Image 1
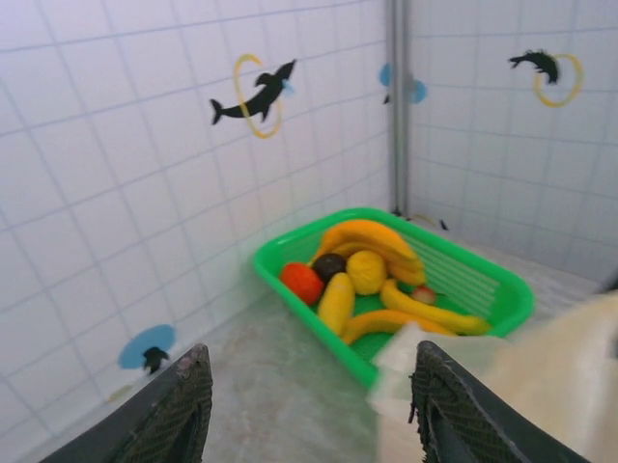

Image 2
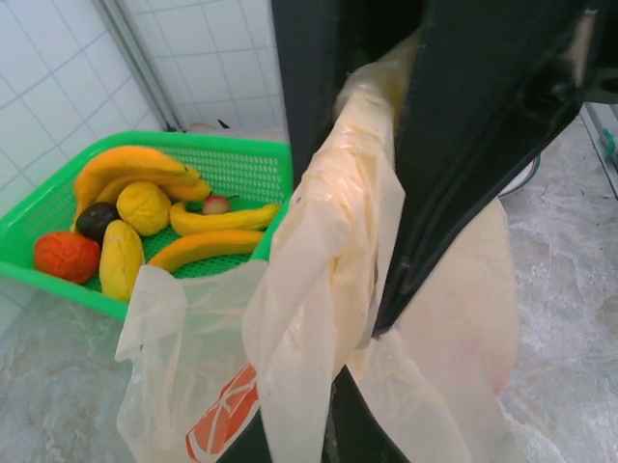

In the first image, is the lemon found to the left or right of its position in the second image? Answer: Right.
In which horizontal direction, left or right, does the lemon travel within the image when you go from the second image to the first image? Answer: Right.
